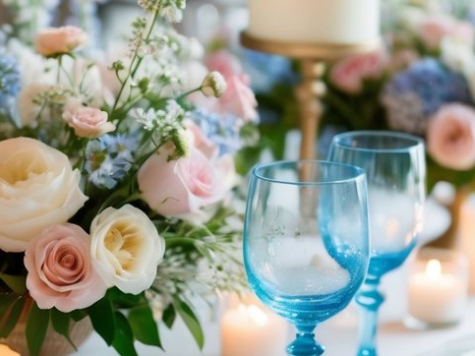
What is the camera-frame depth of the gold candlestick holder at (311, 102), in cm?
161.2
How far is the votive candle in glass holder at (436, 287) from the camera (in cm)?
146.0
